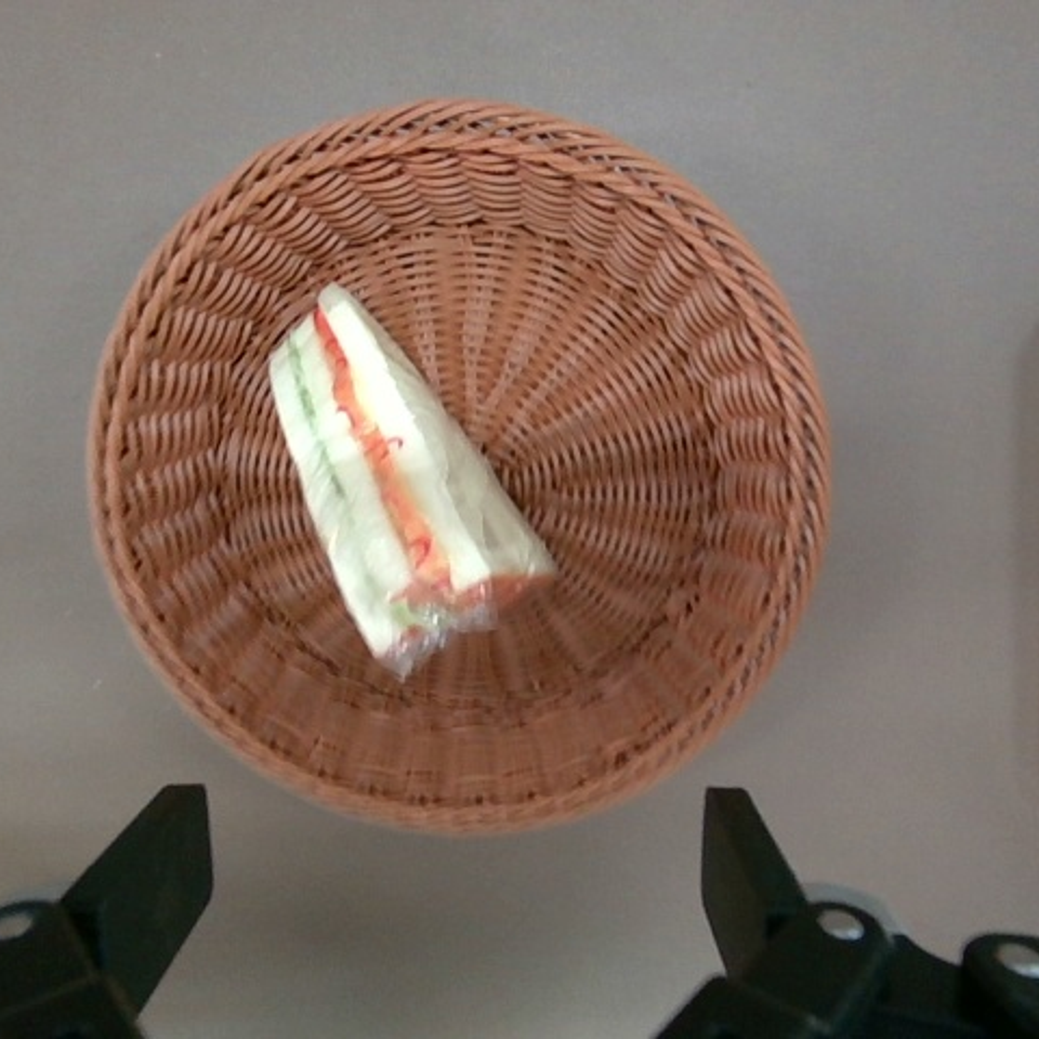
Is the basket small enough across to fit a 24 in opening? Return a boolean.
true
